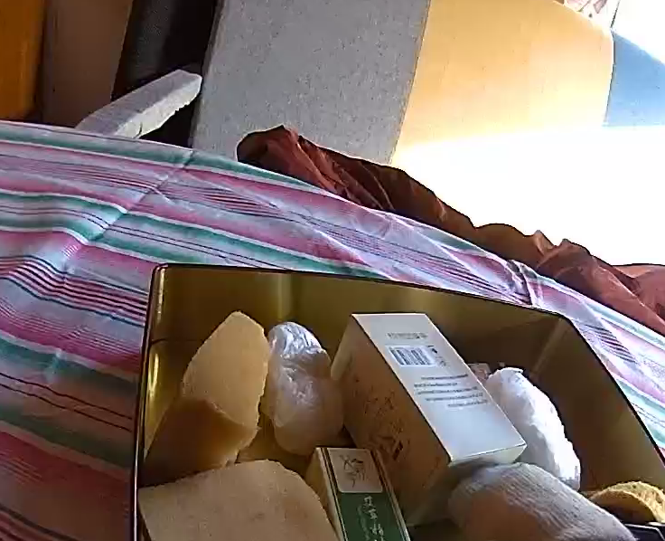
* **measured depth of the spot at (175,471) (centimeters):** 20.3
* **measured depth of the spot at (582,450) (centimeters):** 33.0
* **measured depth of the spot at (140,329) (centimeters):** 31.6
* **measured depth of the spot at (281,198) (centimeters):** 52.3
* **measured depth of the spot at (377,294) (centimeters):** 33.2
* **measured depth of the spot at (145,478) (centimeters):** 20.4
